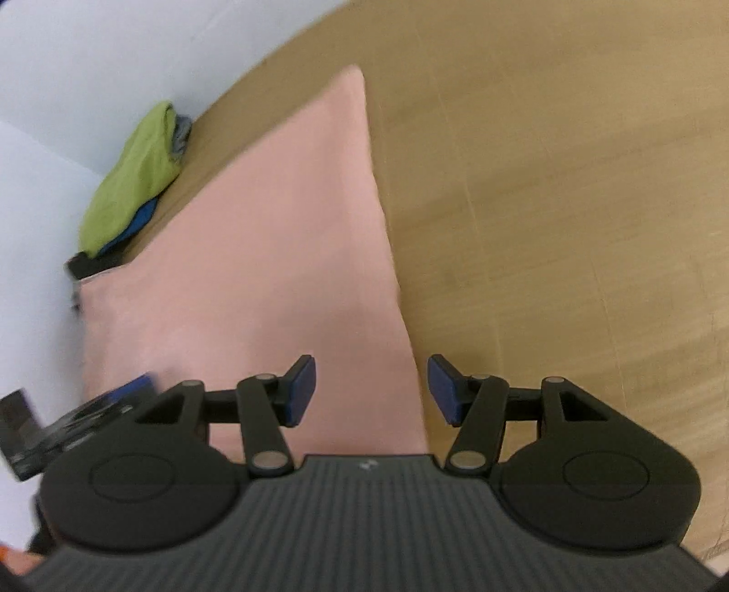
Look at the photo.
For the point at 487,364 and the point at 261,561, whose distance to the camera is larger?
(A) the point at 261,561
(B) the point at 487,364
(B) the point at 487,364
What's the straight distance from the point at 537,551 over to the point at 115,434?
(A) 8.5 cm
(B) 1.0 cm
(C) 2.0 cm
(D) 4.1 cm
(A) 8.5 cm
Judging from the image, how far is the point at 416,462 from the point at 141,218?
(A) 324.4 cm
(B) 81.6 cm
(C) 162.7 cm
(B) 81.6 cm
